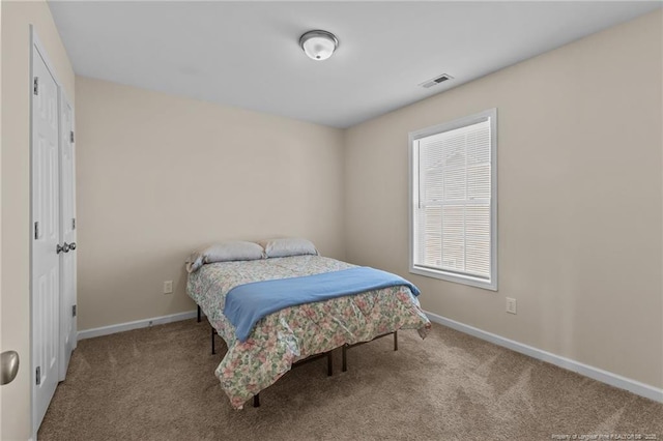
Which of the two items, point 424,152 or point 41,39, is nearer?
point 41,39

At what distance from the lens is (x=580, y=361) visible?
7.40ft

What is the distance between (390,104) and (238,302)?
269 cm

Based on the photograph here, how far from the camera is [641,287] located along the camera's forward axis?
1993mm

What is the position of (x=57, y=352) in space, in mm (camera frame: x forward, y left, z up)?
(2053, 1809, -872)

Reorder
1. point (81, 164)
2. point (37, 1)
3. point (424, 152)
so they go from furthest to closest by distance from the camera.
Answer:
1. point (424, 152)
2. point (81, 164)
3. point (37, 1)

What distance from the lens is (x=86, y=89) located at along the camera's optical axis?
112 inches

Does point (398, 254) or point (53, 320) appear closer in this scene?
point (53, 320)

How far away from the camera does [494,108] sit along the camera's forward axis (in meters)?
2.73

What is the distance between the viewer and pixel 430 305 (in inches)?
132

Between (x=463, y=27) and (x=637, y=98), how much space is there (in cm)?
120

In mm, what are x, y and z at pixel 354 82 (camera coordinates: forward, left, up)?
(2953, -221, 1313)

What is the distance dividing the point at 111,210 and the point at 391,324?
2778 mm

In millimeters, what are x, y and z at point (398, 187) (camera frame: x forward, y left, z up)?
(3705, -796, 389)

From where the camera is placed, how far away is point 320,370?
7.56 ft

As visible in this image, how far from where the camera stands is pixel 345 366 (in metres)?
2.29

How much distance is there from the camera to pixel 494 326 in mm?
2773

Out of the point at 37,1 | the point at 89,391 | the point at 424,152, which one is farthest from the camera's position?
the point at 424,152

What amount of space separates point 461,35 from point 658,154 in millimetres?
1446

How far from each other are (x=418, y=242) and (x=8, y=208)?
3248mm

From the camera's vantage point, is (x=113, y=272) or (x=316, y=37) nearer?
(x=316, y=37)

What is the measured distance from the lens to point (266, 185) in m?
3.91

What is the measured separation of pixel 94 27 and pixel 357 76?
6.50 feet
